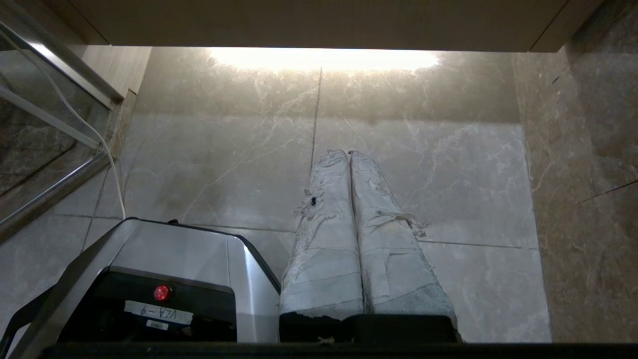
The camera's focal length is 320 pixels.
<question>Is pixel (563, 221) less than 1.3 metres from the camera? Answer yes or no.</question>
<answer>yes</answer>
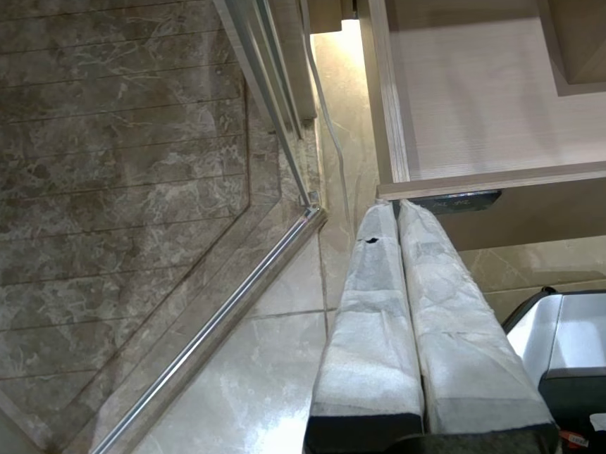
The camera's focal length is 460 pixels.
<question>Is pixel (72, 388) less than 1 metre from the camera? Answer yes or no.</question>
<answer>yes</answer>
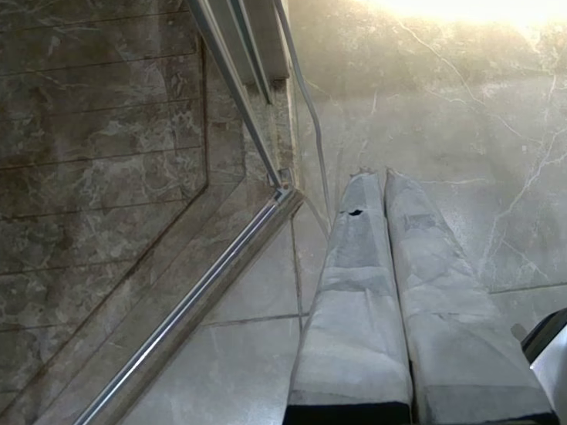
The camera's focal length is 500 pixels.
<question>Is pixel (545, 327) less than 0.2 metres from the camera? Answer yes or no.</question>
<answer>no</answer>
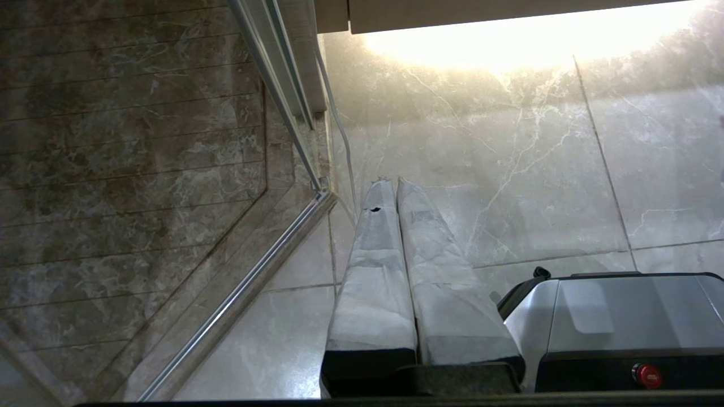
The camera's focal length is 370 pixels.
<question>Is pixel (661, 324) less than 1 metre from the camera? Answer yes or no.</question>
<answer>yes</answer>
